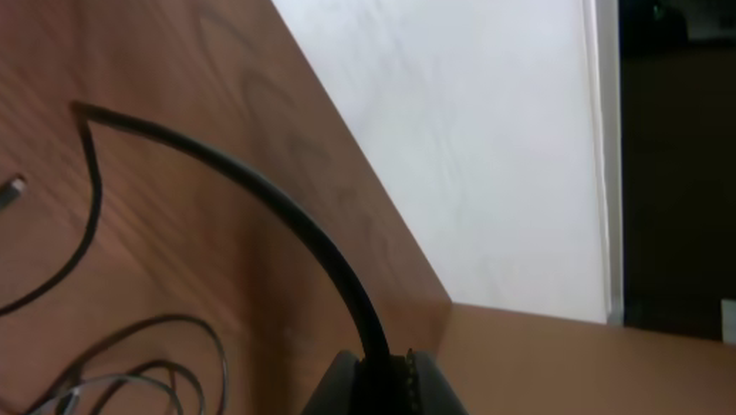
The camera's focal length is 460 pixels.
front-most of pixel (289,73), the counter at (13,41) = counter at (13,41)
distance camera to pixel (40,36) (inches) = 14.5
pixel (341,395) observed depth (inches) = 2.9
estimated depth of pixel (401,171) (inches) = 30.2
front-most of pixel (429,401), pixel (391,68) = pixel (429,401)
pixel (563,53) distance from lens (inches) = 19.0
